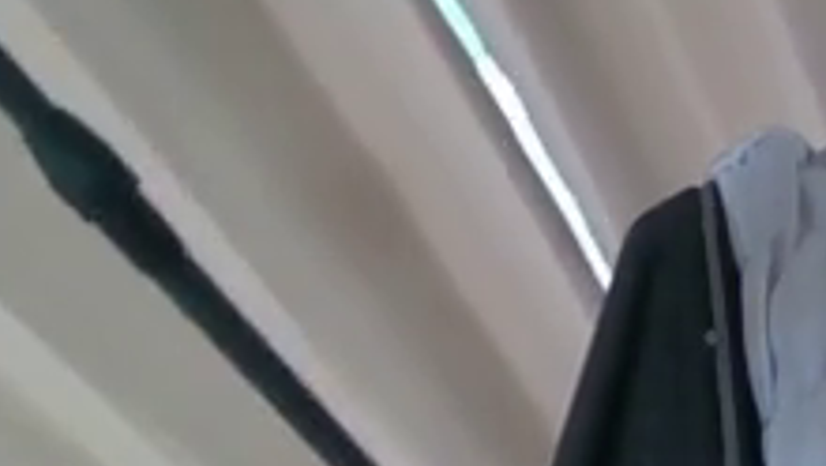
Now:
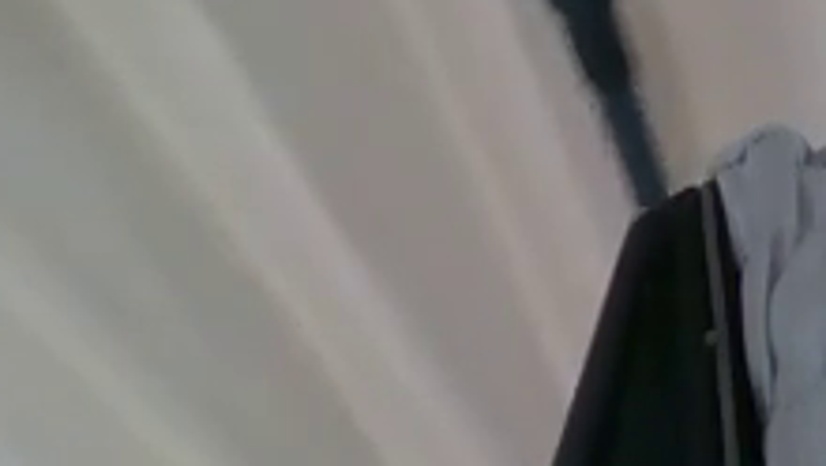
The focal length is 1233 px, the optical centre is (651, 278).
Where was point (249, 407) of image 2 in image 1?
out of view
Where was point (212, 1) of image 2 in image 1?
out of view
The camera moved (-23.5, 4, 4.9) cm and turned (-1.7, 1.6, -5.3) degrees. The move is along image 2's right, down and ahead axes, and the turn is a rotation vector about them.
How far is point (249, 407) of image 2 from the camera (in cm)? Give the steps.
Match in image 1: out of view, so can't triangulate
Estimated depth ≈ 105.8 cm
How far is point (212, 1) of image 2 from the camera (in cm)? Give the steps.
Match in image 1: out of view, so can't triangulate
Estimated depth ≈ 73.6 cm
